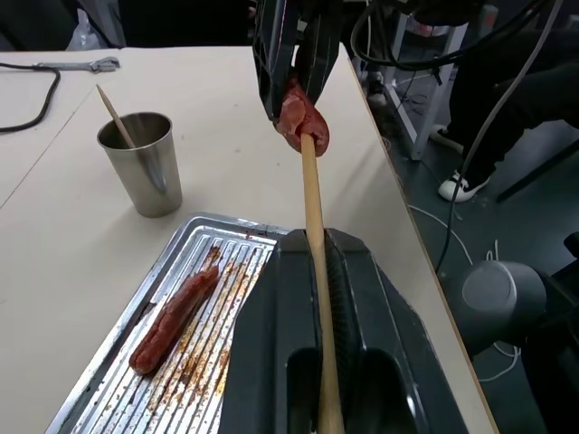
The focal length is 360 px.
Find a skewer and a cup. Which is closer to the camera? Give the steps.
Skewer: at (309, 193), depth ≈ 10.8 cm
Cup: at (146, 163), depth ≈ 30.7 cm
Comparison: 10.8 < 30.7
Answer: skewer
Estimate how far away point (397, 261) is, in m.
0.313
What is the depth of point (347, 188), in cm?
38.3
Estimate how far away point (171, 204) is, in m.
0.352
